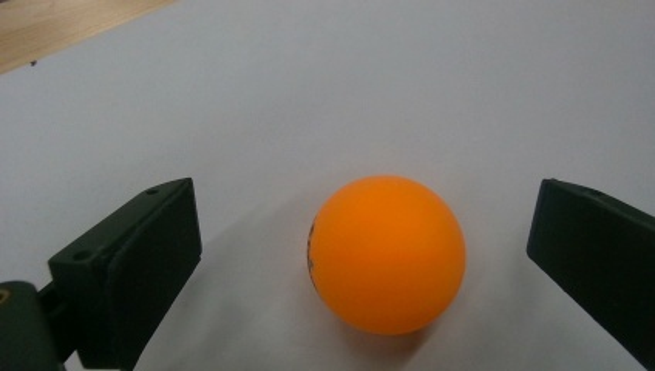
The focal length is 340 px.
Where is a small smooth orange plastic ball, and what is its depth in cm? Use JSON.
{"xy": [388, 254], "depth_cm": 7.4}
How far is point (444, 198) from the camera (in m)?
0.120
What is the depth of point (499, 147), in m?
0.133
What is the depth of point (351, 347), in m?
0.094
